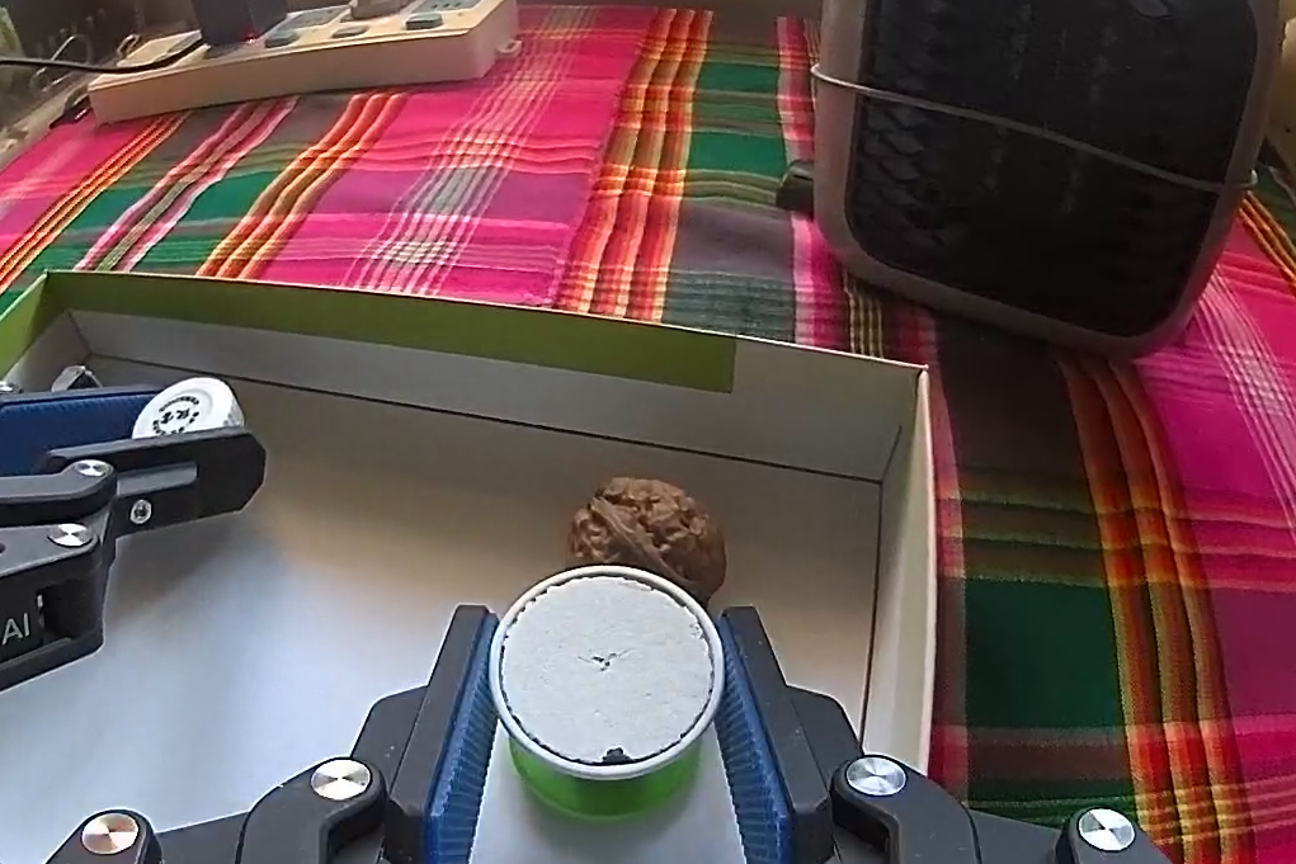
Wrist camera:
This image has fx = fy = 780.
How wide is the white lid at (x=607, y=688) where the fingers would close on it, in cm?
Around 3.2 centimeters across.

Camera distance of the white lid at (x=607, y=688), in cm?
10.5 centimeters, roughly.

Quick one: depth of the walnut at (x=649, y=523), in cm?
Approximately 13.3 centimeters.

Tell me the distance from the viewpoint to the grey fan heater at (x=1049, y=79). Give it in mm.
I'd say 140 millimeters.

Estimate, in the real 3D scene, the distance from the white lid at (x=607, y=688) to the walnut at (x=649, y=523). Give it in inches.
Straight line: 1.4 inches.

